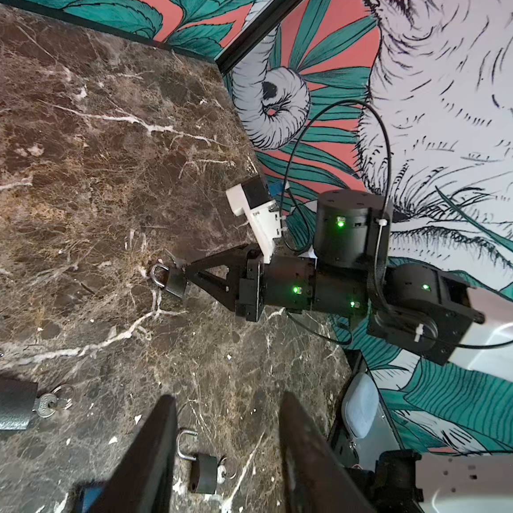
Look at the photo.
### Need the left-right offset of the key at <46, 405> wrt the fingertips.
(1) 14.4 cm left
(2) 14.4 cm right
1

### Tell me the distance between the camera and the key at <46, 405>.
(1) 15.9 cm
(2) 10.3 cm
(3) 6.6 cm
(4) 24.7 cm
4

